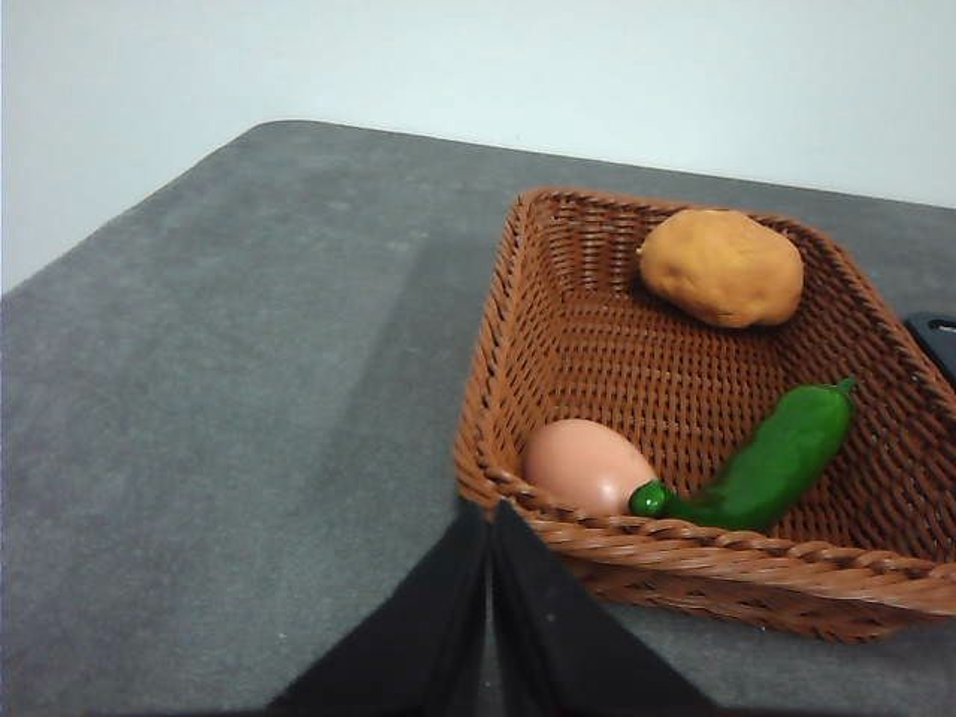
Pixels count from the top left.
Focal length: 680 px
- From where this photo was taken, how far away is the green pepper? No need to be exact. Answer in a sentence.
- From the viewpoint of this photo, the green pepper is 0.27 metres away.
- The wicker basket at column 553, row 314 to the orange-yellow fruit at column 720, row 268, how far? No need to be exact. Answer in a sentence.
- distance from the wicker basket to the orange-yellow fruit is roughly 0.09 metres
- How wide is the orange-yellow fruit, so I know how far to open the claw? No need to be exact. Answer in a sentence.
- To grasp the orange-yellow fruit, the gripper must open about 0.06 metres.
